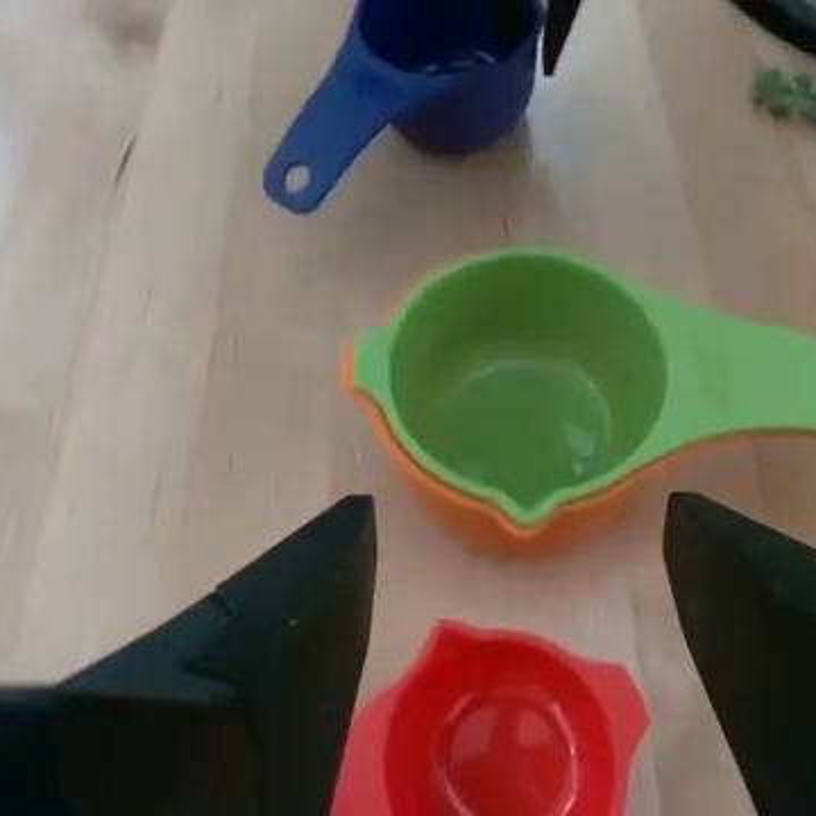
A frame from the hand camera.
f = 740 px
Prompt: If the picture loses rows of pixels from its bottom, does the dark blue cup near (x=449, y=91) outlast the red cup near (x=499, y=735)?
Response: yes

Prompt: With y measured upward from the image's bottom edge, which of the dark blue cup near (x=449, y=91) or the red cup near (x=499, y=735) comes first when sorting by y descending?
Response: the dark blue cup

